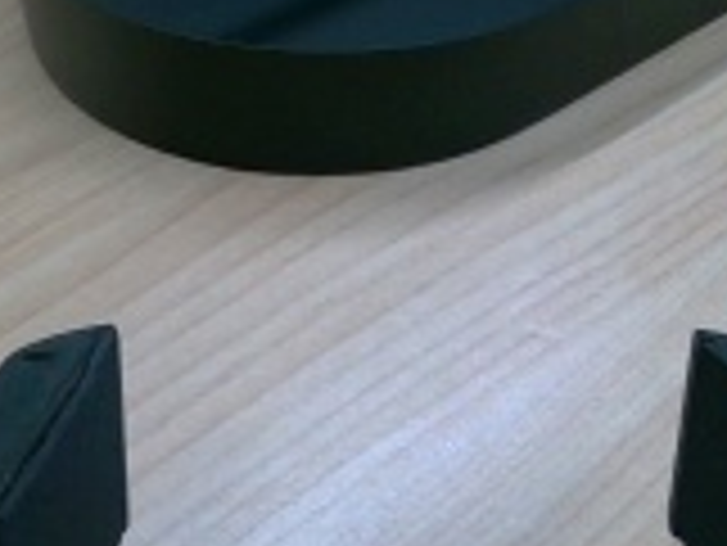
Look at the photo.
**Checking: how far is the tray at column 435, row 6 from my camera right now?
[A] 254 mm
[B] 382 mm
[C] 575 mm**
[A]

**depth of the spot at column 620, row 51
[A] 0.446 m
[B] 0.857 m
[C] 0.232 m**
[C]

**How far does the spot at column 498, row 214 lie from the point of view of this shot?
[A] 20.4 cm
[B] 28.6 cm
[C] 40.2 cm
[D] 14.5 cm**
[A]

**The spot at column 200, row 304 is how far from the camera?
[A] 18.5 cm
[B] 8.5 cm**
[A]

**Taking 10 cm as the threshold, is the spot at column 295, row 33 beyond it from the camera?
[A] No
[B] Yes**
[B]

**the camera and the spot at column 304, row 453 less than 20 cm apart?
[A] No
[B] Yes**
[B]

